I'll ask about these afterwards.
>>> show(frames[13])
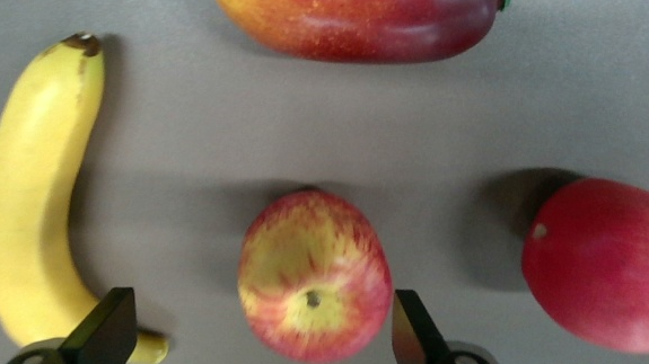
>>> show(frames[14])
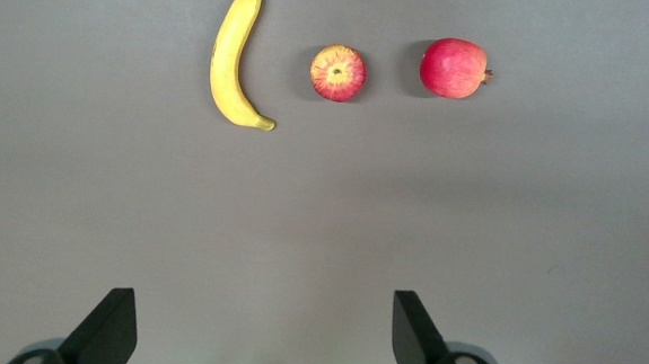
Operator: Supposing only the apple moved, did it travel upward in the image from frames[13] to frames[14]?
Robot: yes
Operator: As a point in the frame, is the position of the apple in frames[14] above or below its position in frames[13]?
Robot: above
